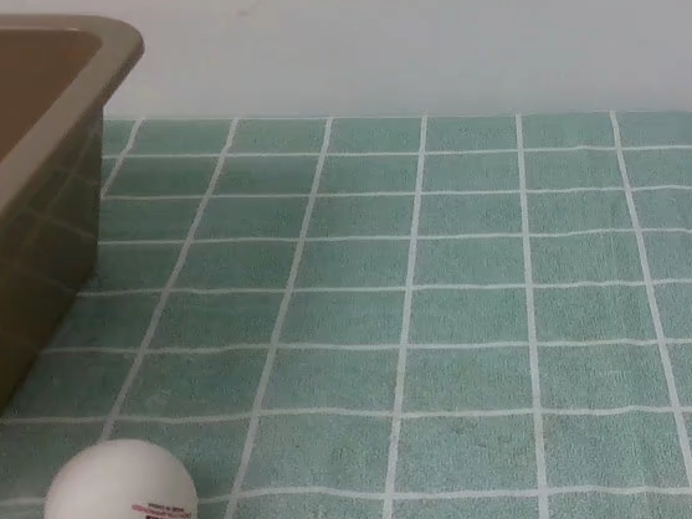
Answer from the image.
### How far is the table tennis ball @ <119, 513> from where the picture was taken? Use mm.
Looks like 308 mm.

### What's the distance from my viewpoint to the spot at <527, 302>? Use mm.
I'd say 432 mm.

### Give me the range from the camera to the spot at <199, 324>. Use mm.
Close to 436 mm.

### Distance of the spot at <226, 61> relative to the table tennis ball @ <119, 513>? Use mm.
Close to 322 mm.

